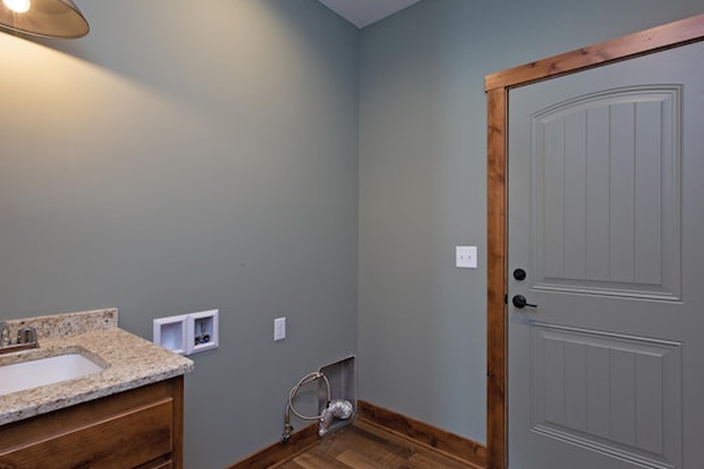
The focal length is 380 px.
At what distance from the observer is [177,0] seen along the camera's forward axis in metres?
1.71

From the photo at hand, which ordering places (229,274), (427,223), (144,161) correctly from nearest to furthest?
(144,161) → (229,274) → (427,223)

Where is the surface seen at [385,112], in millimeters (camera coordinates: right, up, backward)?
(221, 807, -2524)

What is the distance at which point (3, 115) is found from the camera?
128 centimetres

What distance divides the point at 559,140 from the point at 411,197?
0.87m

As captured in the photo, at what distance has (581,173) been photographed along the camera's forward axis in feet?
5.86

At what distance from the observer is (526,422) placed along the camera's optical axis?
76.5 inches

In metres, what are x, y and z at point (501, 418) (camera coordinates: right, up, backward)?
(0.79, -0.98, -2.01)

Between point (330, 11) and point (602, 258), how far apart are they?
7.03 ft

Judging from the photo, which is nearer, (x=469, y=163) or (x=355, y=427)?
(x=469, y=163)

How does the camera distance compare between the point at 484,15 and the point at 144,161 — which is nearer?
the point at 144,161

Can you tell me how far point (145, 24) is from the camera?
1.62 m

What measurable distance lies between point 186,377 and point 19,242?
0.86m

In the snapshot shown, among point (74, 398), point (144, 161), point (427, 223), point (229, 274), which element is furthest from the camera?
point (427, 223)

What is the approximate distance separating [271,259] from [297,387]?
2.61 ft

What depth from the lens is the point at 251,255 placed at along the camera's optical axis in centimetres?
201

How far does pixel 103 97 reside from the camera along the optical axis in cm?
150

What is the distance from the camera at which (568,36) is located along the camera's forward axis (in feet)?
6.02

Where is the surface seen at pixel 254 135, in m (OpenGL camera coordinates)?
(-0.52, 0.53, -2.02)

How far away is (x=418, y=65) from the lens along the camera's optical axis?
237 cm

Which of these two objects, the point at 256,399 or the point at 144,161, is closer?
the point at 144,161

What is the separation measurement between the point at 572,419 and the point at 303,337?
146 cm

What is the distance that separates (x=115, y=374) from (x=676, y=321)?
6.73 ft
